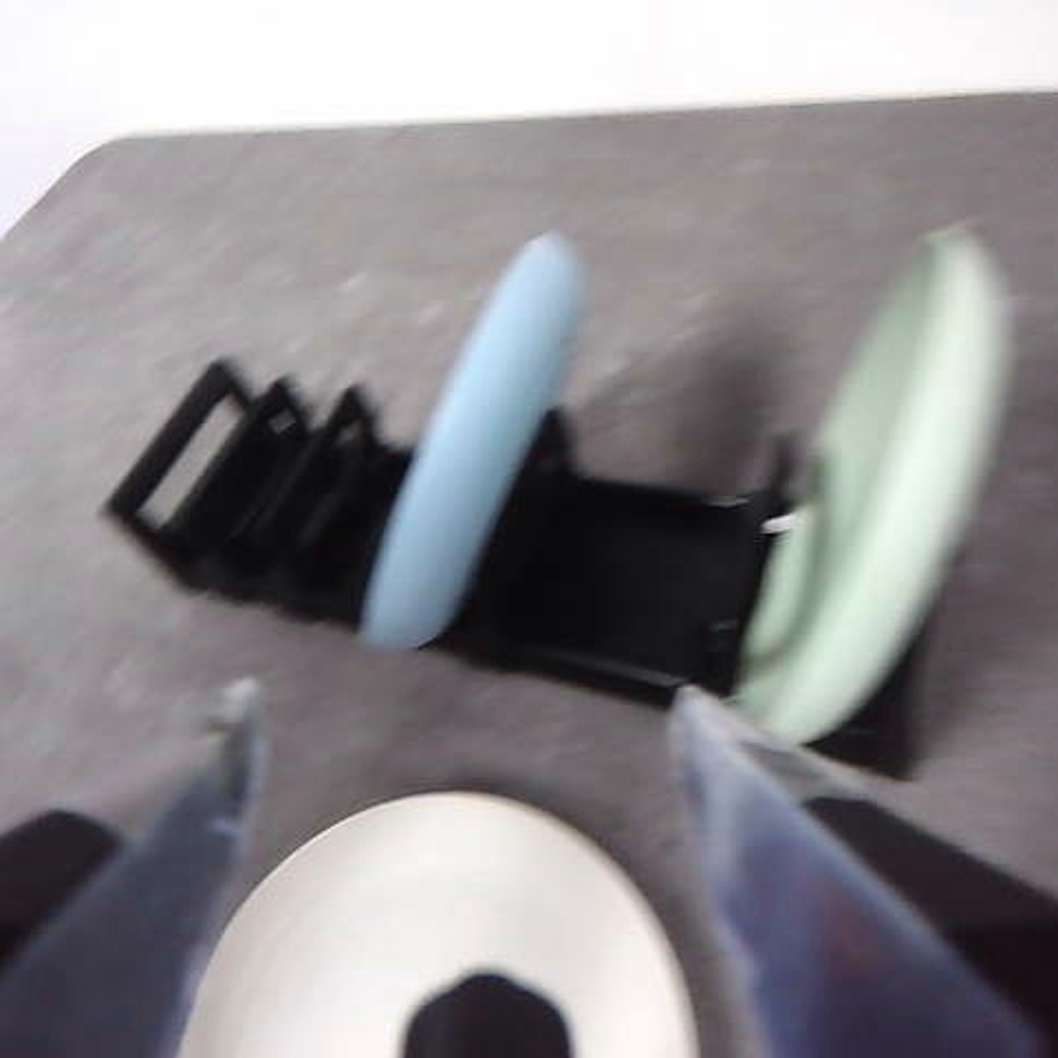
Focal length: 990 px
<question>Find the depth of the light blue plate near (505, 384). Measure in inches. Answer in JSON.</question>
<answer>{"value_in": 13.6}</answer>
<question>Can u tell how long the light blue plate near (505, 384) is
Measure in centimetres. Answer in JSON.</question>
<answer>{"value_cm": 17.7}</answer>
